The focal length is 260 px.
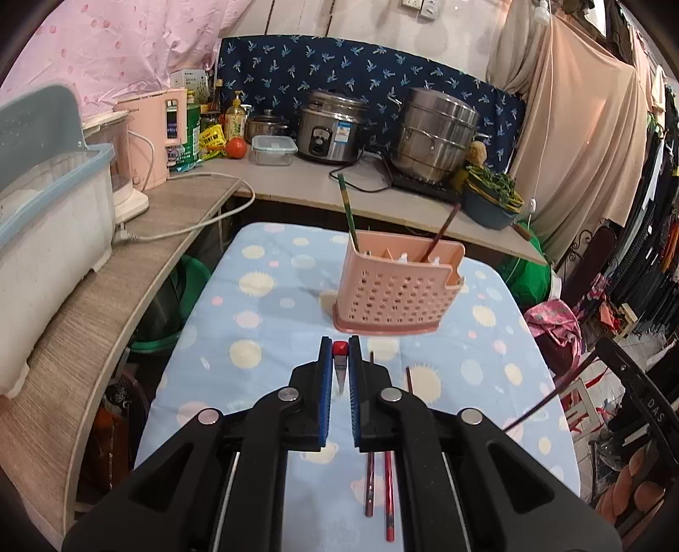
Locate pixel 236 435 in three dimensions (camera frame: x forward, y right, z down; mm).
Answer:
(60, -30, 46)

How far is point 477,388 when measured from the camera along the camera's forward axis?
0.350 m

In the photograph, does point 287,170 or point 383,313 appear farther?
point 287,170

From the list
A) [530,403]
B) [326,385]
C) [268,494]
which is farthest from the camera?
[530,403]

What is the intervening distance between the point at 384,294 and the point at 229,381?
0.241 m

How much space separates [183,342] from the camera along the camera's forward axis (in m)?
0.324

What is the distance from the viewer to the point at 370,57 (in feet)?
2.651

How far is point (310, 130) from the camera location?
0.800m

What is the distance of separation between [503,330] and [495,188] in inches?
19.02

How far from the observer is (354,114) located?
78.3 centimetres

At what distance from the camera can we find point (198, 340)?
0.332 metres

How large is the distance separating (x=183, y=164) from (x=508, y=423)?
3.257 ft

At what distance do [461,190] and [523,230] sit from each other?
0.320 metres

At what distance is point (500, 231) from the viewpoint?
0.830 meters

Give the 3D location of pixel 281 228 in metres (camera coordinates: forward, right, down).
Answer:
(0.594, -0.136, -0.110)

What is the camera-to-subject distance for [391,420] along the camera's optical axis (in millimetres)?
69

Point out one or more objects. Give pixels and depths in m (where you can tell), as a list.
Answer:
- pink utensil basket (397,293): 0.353 m
- red chopstick (340,349)
- table (272,306): 0.413 m

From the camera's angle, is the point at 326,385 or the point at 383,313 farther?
the point at 383,313
